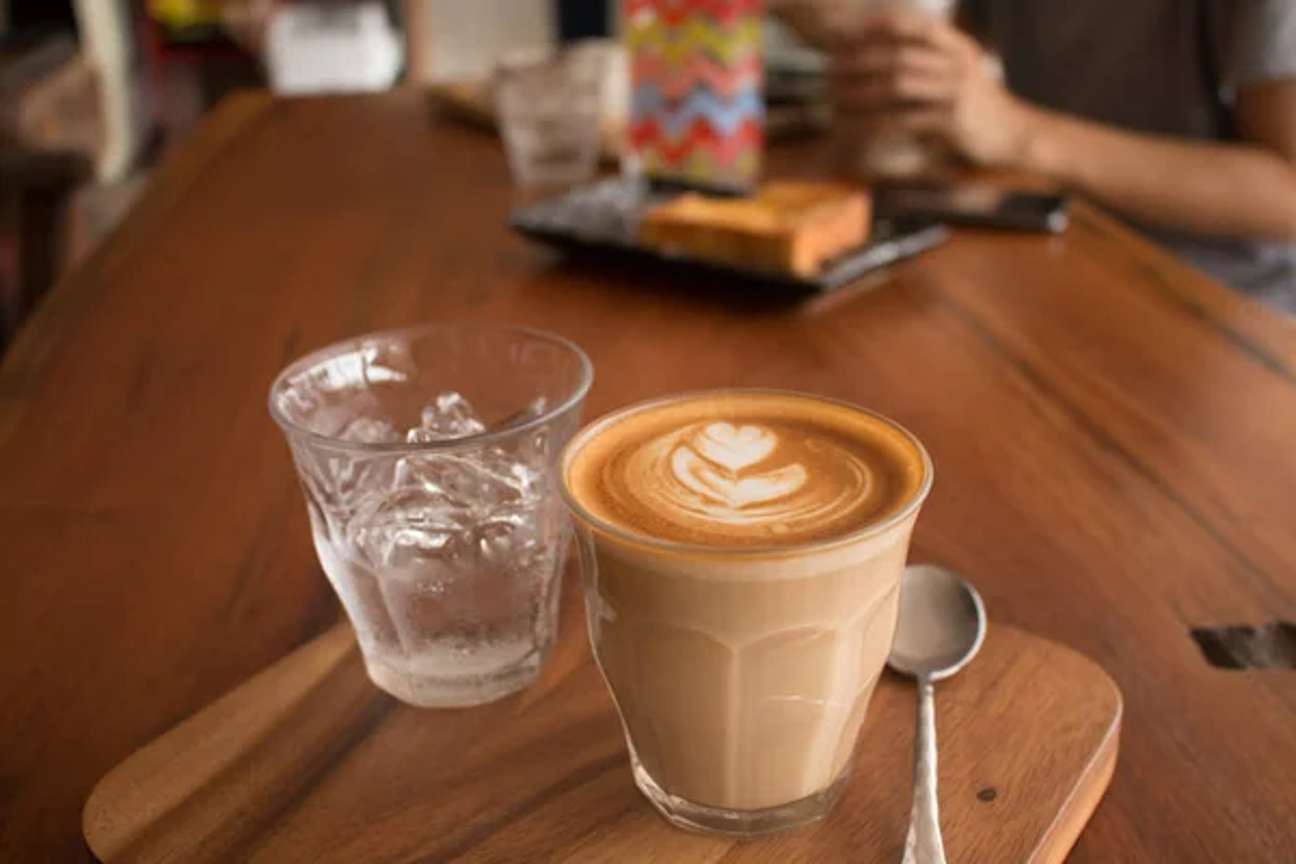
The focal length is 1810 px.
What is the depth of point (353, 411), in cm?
50.7
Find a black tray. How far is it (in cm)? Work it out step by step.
Position in the image: (623, 212)
Edge pixels: (510, 217), (938, 243)
Span in the image = sqrt((938 - 510)^2 + (243 - 217)^2) = 429 px
True span ≈ 19.8 cm
Depth = focal length * true span / span in the image = 1810 * 19.8 / 429 = 83.5 cm
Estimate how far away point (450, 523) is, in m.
0.473
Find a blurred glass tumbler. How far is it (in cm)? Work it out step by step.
Position in the image: (439, 497)
Edge pixels: (422, 329), (465, 705)
Span in the image = sqrt((465 - 422)^2 + (705 - 329)^2) = 378 px
True span ≈ 9.9 cm
Depth = focal length * true span / span in the image = 1810 * 9.9 / 378 = 47.4 cm
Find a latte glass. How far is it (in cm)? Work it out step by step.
Position in the image: (741, 651)
Edge pixels: (733, 832), (750, 392)
Span in the image = sqrt((750 - 733)^2 + (832 - 392)^2) = 440 px
True span ≈ 10.2 cm
Depth = focal length * true span / span in the image = 1810 * 10.2 / 440 = 42.0 cm
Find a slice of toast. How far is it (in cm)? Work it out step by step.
Position in the image: (763, 227)
Edge pixels: (640, 232), (869, 223)
Span in the image = sqrt((869 - 640)^2 + (232 - 223)^2) = 229 px
True span ≈ 10.1 cm
Depth = focal length * true span / span in the image = 1810 * 10.1 / 229 = 79.8 cm
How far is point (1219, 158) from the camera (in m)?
1.000
